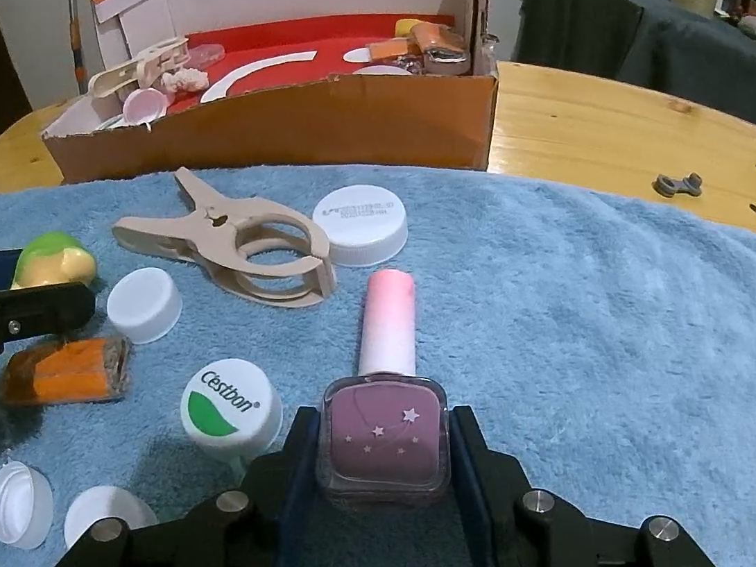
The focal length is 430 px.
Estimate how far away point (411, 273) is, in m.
0.164
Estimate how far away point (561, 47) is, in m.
0.713
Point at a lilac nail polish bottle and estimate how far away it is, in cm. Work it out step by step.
Location: (383, 436)
Endpoints: (327, 389), (440, 386)
Apparent span = √((440 - 327)² + (389 - 386)²) = 113 px
Actual span ≈ 3.0 cm
Depth = focal length · actual span / apparent span = 430 · 3.0 / 113 = 11.4 cm
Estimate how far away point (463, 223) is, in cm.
17.9
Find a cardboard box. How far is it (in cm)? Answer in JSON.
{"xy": [383, 119], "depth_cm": 18.4}
